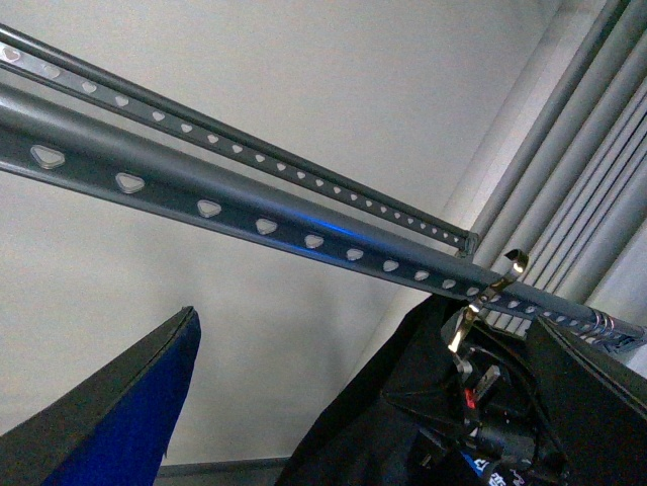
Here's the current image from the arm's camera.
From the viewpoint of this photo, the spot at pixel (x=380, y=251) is 0.38 metres away.
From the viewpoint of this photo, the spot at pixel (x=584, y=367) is 0.08 metres away.
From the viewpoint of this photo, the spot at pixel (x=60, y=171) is 0.26 metres away.
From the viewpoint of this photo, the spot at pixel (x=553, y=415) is 0.09 metres away.
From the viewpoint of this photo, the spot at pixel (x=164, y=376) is 0.08 metres away.
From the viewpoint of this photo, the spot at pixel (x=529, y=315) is 0.56 metres away.
